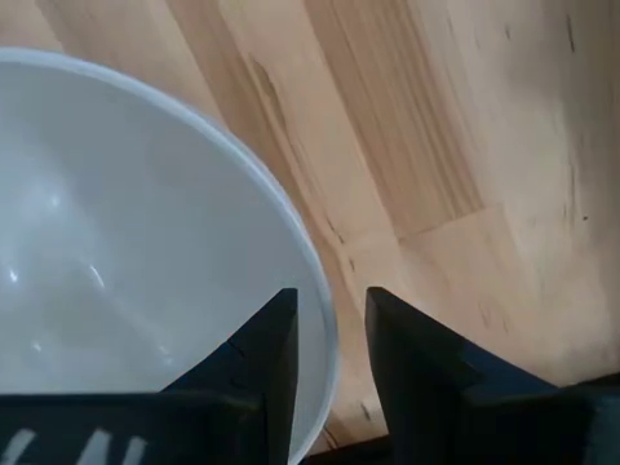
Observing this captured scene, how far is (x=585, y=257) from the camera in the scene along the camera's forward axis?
0.598 ft

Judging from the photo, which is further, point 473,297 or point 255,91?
point 473,297

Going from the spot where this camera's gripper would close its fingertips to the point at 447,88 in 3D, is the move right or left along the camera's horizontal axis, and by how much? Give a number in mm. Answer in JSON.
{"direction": "right", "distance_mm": 44}

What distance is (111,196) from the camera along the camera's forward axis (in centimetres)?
16.0

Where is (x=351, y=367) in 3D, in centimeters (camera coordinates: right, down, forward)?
(2.1, 6.7, 21.0)

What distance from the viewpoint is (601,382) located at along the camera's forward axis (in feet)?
0.67

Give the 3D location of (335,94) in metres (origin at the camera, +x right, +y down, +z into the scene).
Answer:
(0.009, -0.053, 0.161)

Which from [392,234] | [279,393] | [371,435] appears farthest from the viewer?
[371,435]

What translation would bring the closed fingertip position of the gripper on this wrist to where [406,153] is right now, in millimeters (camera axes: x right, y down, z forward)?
(31, -50, 59)

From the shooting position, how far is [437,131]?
0.16 metres

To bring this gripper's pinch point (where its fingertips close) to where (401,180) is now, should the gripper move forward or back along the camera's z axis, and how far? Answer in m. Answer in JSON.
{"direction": "forward", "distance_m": 0.063}

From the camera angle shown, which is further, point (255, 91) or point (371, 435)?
point (371, 435)

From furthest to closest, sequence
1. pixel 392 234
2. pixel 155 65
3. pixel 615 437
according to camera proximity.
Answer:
pixel 392 234 > pixel 155 65 > pixel 615 437

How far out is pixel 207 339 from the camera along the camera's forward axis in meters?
0.18

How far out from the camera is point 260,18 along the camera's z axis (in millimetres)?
151

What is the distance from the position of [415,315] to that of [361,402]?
148 millimetres

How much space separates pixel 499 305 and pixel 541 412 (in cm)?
16.4

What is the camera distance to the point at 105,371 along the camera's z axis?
177 mm

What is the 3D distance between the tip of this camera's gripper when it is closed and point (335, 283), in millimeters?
83

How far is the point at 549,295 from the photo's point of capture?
0.19 meters

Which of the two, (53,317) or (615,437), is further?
(53,317)

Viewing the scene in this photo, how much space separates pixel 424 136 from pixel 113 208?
0.13 m

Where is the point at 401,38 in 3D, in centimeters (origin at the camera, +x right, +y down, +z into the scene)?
(3.3, -7.0, 15.2)

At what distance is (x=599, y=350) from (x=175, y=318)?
19.7 centimetres

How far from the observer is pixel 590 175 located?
6.64 inches

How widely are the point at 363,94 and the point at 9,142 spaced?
0.12m

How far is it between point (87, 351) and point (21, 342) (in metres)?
0.03
